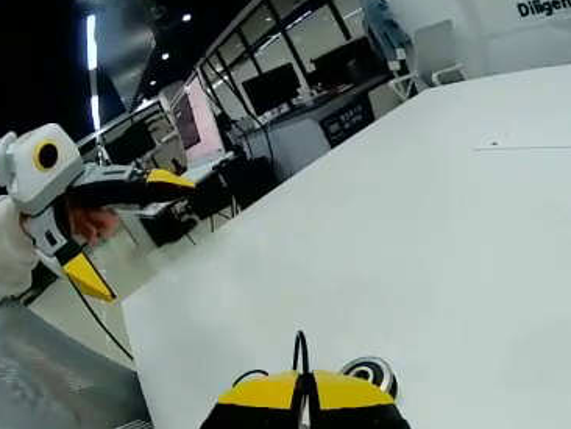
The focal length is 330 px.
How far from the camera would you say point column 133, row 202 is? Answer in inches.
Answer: About 11.8 inches.
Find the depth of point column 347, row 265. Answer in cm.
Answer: About 36.2 centimetres.
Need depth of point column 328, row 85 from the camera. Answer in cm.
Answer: About 283.8 centimetres.
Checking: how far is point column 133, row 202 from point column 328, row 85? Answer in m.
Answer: About 2.847 metres.
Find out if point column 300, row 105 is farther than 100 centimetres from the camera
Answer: Yes.
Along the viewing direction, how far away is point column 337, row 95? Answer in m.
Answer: About 2.290 metres.
